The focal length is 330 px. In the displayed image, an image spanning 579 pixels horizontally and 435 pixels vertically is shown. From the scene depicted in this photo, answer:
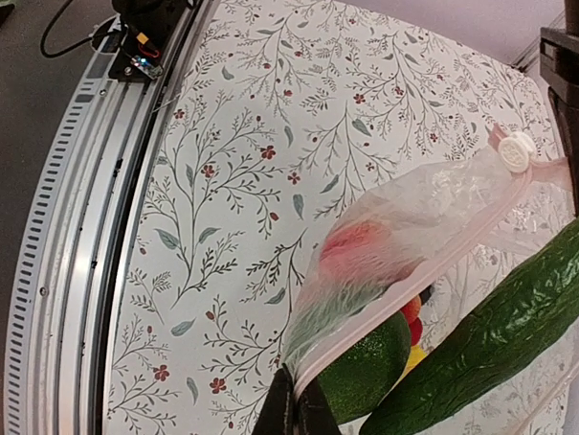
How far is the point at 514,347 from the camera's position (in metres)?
0.10

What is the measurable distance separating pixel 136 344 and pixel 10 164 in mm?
309

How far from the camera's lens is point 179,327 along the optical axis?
32.4 centimetres

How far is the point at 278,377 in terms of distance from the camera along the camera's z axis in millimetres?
86

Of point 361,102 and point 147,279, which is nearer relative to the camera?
point 147,279

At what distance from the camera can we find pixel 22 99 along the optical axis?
36.2cm

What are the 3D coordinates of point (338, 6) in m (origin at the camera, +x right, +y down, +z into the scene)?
(0.089, -0.384, 0.505)

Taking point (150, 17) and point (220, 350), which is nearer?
point (220, 350)

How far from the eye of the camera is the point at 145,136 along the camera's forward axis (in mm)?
378

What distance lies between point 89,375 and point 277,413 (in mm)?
339

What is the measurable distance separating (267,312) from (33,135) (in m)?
0.40

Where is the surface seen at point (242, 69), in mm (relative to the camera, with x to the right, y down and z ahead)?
(-67, -209, 427)

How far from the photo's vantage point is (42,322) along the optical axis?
0.962 ft

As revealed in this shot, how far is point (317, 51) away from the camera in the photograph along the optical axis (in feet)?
1.51

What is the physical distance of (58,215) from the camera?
1.086 ft

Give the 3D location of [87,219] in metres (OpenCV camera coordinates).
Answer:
(-0.240, 0.004, 0.337)

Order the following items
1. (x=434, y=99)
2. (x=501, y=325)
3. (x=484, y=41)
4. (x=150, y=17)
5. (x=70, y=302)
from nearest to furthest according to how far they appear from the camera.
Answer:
1. (x=501, y=325)
2. (x=70, y=302)
3. (x=150, y=17)
4. (x=434, y=99)
5. (x=484, y=41)

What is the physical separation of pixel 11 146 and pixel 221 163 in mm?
323

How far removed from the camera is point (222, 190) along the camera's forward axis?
37.4cm

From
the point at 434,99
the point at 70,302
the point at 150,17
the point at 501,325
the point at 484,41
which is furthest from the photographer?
the point at 484,41

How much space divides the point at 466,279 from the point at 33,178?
593 mm

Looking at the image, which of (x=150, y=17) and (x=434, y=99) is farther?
(x=434, y=99)

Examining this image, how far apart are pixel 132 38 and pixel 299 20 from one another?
269mm
